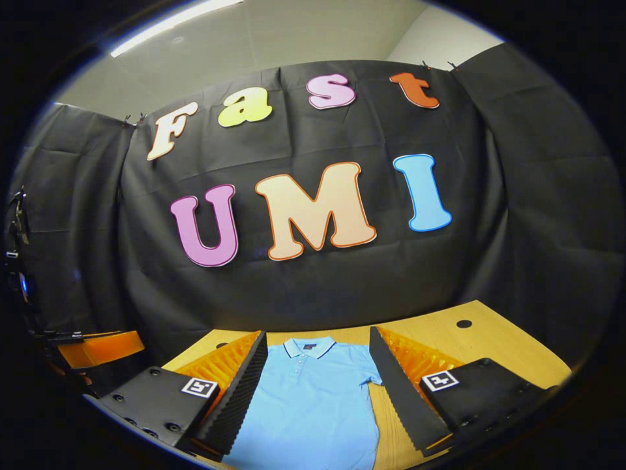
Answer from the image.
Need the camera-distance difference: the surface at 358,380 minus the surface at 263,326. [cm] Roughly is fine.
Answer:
-34
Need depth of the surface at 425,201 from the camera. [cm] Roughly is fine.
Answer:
63
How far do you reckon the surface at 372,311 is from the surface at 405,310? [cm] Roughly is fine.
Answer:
12
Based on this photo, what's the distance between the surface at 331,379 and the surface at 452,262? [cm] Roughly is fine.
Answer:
58
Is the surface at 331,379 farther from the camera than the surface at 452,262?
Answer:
no
